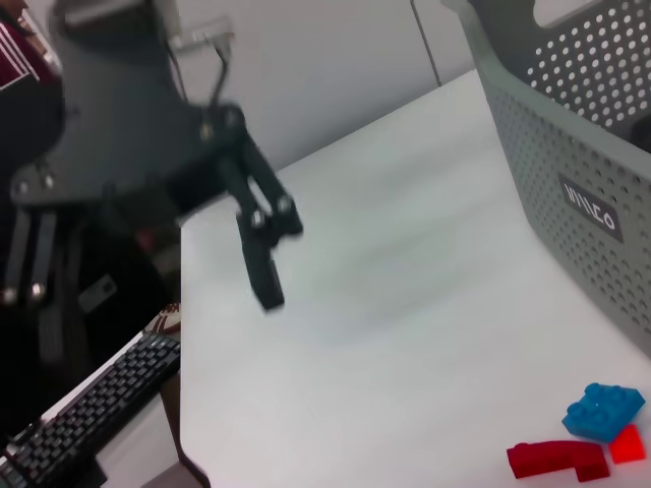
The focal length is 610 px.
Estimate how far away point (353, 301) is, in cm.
50.5
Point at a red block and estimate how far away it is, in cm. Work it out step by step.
Location: (554, 460)
Edges: (509, 461), (606, 461)
Size in pixels = 606 − 509 = 97 px
Actual size ≈ 4.7 cm
Distance from the camera = focal length × actual size / size in pixels = 610 × 4.7 / 97 = 29.6 cm
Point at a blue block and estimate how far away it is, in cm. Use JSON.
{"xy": [603, 409], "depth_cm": 32.3}
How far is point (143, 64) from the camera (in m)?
0.31
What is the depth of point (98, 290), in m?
0.78
